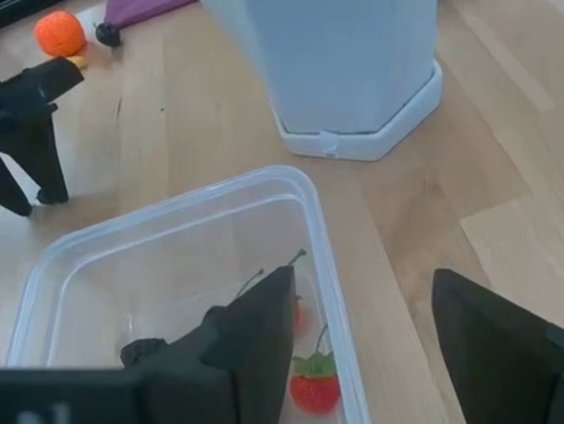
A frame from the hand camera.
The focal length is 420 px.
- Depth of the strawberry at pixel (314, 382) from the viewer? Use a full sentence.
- The strawberry at pixel (314, 382) is at a depth of 0.206 metres.
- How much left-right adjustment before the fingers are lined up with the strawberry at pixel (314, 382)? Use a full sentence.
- The left/right gap between the gripper fingers and the strawberry at pixel (314, 382) measures 0.016 metres left.
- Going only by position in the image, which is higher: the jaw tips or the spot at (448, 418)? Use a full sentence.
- In the image, the jaw tips appear higher than the spot at (448, 418).
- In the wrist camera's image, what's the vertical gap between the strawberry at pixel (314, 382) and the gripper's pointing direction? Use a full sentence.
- In the wrist view, the vertical jog that puts the tool tip in line with the strawberry at pixel (314, 382) is 0.087 metres down.
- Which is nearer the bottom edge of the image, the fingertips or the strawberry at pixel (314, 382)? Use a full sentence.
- The strawberry at pixel (314, 382) is closer to the bottom edge than the fingertips.
